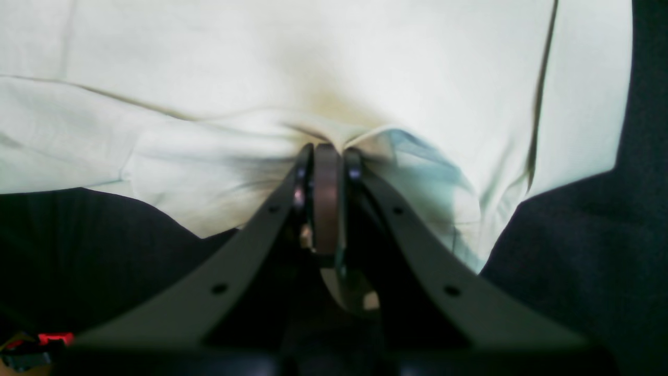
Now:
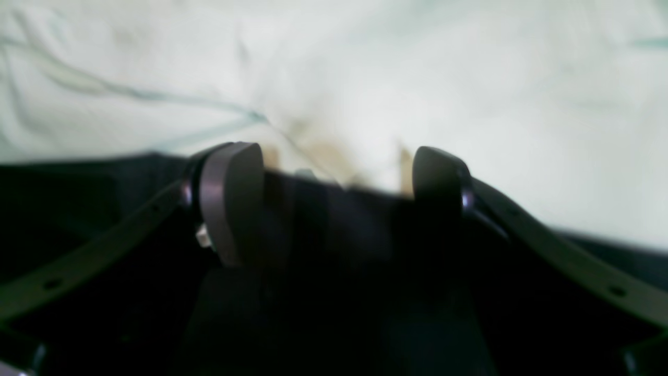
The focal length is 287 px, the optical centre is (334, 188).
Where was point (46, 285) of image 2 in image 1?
on the gripper
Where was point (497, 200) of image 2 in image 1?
on the gripper
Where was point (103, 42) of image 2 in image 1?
out of view
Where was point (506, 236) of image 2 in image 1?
on the gripper
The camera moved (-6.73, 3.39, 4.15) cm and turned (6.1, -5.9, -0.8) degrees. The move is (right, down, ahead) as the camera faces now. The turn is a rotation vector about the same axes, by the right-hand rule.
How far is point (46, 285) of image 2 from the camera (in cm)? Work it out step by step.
Match in image 1: it moves with the camera, so can't triangulate
Estimated depth ≈ 5.0 cm
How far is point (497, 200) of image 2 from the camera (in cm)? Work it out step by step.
Match in image 1: it moves with the camera, so can't triangulate
Estimated depth ≈ 7.6 cm
